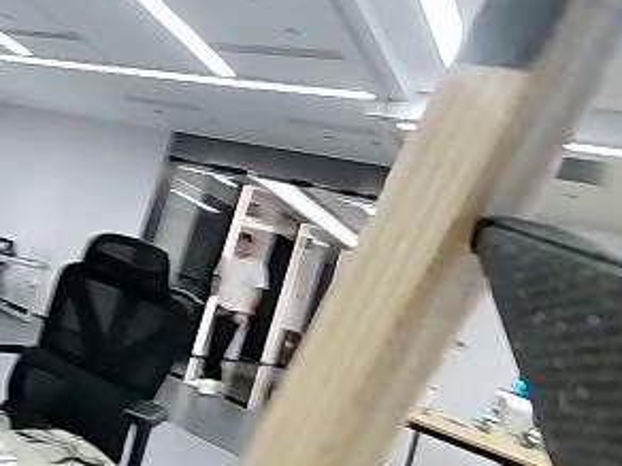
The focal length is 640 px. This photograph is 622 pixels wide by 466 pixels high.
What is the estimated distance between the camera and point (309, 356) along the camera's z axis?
16.0 cm

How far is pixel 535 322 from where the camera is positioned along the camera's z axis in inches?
3.33

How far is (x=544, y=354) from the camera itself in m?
0.083

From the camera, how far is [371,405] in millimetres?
141

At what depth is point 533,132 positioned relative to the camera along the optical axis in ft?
0.421

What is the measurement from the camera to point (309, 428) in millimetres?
150

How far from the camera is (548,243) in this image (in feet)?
0.270

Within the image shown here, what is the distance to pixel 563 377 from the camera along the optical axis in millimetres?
79

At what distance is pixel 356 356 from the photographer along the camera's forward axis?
14.3cm
